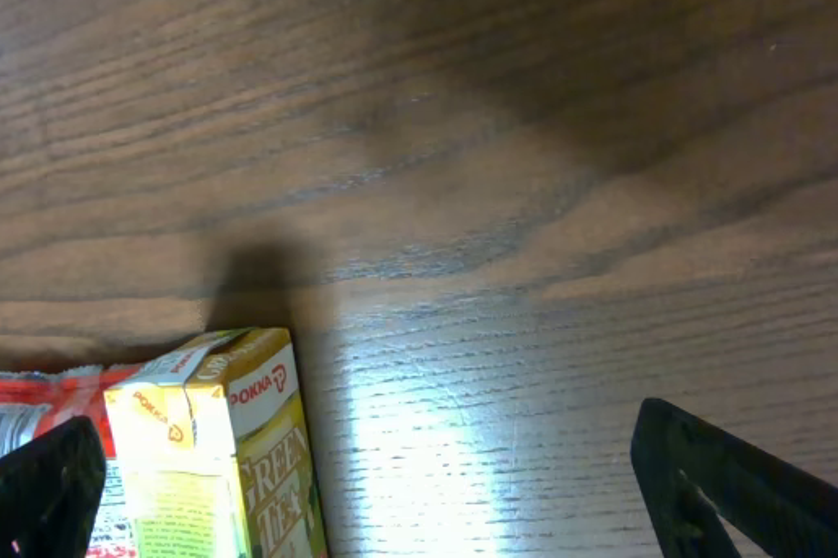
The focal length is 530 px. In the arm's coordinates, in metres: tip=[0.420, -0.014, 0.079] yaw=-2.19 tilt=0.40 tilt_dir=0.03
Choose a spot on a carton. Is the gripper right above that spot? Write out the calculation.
Carton: pixel (205, 414)
Going straight down, the gripper lands at: (419, 337)
Offset right in the picture ≈ -0.051 m
Offset up in the picture ≈ -0.012 m
Picture right, in the arm's axes = (cos(yaw), sin(yaw)) = (cos(-2.19), sin(-2.19)) = (-0.580, -0.814)
Picture up, in the arm's axes = (-sin(yaw), cos(yaw)) = (0.814, -0.580)
Move = offset right * picture right + offset up * picture up = -0.051 * (-0.580, -0.814) + (-0.012) * (0.814, -0.580) = (0.020, 0.048) m
Target = tip + move = (0.420, -0.014) + (0.020, 0.048) = (0.440, 0.034) m
Distance to move = sqrt(0.020^2 + 0.048^2) = 0.052 m
Lined up (within 0.02 m)? 0.052 >= 0.02, so no
